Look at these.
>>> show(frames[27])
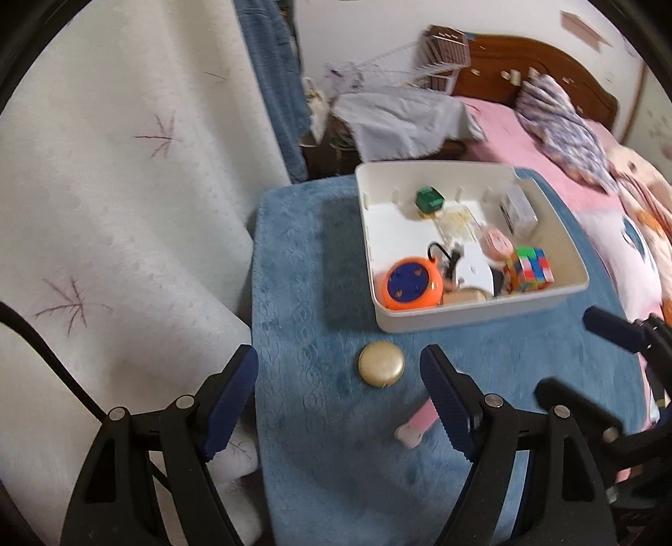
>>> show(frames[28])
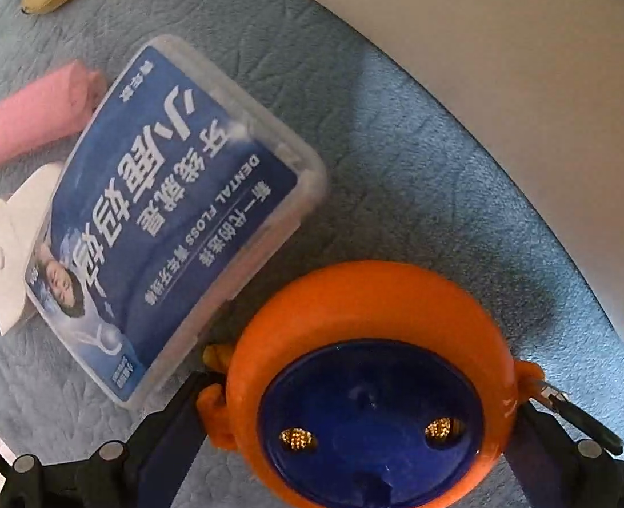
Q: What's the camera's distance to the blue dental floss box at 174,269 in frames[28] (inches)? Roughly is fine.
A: 4in
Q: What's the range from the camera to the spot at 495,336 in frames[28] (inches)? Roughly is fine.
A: 3in
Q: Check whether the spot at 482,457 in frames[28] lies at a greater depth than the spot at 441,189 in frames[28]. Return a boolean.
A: false
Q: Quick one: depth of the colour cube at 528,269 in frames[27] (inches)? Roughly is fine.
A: 11in
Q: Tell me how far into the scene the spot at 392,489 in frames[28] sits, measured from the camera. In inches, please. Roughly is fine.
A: 3in
